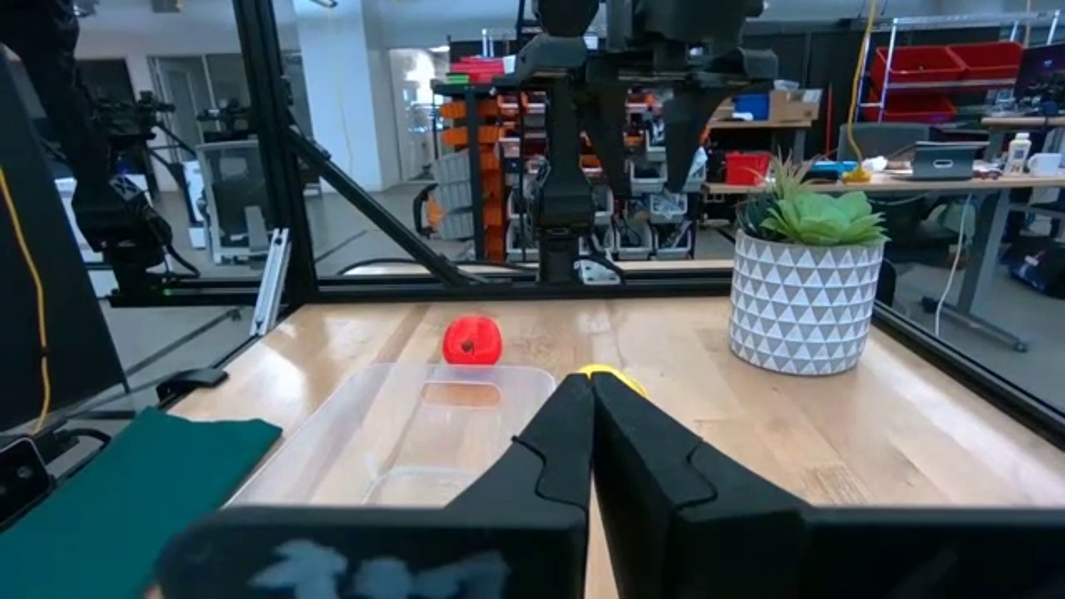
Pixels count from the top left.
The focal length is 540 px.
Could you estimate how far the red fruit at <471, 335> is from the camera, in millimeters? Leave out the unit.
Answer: 526
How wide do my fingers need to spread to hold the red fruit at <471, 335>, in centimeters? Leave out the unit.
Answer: 5.7
